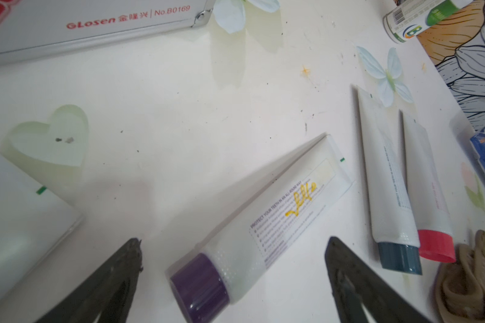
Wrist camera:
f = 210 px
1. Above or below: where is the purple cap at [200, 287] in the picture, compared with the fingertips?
Below.
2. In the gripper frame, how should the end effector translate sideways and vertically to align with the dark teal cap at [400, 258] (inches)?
5.2 in to the right, 2.8 in down.
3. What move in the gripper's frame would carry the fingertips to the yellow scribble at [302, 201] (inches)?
1.9 in to the right, 0.8 in down, 2.1 in forward.
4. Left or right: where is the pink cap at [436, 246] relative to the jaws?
Right.
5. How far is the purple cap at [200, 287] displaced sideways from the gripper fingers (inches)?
0.7 in to the left.
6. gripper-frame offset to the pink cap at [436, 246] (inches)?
7.3 in to the right, 3.4 in down, 2.5 in forward.
